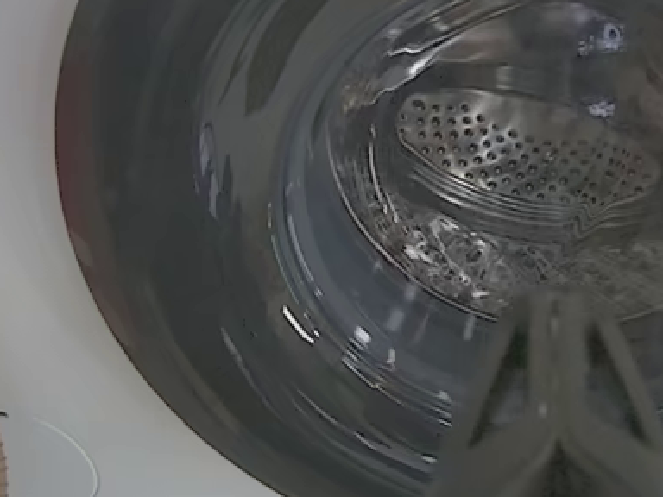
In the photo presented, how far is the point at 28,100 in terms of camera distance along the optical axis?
18.80 inches

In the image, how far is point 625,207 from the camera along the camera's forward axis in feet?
1.556

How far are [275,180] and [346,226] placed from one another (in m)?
0.056

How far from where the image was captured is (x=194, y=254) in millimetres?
491

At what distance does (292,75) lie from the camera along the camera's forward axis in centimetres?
43.2

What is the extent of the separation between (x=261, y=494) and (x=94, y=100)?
32.3 centimetres

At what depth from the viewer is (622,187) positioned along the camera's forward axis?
1.531ft

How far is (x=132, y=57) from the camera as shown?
1.381 ft

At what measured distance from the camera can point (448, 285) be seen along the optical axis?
1.756 feet

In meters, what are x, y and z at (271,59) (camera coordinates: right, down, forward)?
(-0.028, -0.091, 0.423)

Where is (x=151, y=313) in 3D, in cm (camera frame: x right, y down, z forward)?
(-9.6, 3.5, 51.7)

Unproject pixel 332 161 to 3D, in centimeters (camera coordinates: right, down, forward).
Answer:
(0.1, -4.8, 47.9)

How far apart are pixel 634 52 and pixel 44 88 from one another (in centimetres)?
29.9

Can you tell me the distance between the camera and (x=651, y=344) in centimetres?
51.0

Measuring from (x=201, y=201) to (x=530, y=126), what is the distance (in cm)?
17.9

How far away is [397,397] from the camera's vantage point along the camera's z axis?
1.761 ft

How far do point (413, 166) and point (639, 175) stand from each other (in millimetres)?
130
